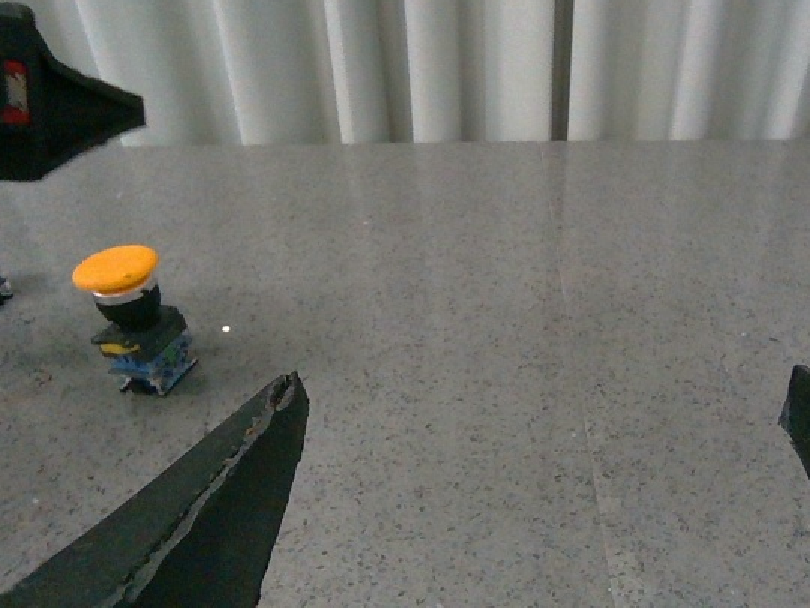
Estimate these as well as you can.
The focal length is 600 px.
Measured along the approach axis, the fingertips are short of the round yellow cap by 18.5 cm.
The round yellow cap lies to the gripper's left.
